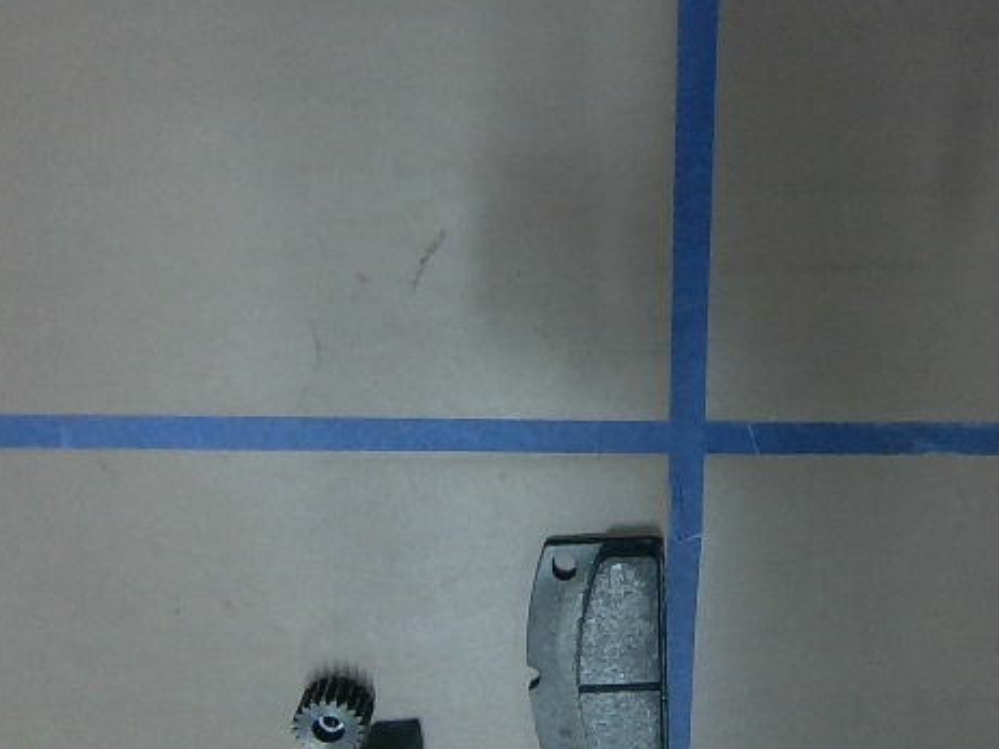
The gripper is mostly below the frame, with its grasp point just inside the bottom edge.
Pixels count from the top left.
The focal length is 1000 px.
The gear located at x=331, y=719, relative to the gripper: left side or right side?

Left for the gear located at x=331, y=719.

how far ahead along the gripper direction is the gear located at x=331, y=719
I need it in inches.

5.4 inches more.

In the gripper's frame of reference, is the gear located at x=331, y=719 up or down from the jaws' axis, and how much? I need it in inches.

It's 2.5 inches down in the gripper's frame.

